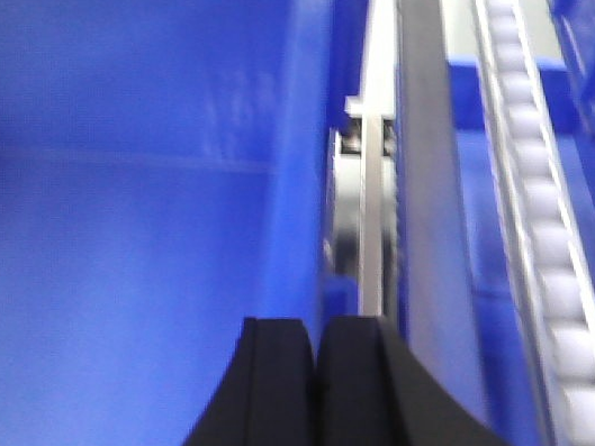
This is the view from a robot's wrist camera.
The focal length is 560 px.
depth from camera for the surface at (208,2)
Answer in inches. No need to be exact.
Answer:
11 inches
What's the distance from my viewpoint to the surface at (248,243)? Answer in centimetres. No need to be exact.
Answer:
36 centimetres
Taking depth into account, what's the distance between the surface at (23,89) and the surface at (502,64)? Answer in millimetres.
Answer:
374 millimetres
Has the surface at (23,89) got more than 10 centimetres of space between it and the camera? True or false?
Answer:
true
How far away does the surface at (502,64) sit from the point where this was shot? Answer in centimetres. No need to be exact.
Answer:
48 centimetres
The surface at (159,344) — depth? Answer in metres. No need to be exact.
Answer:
0.32 metres
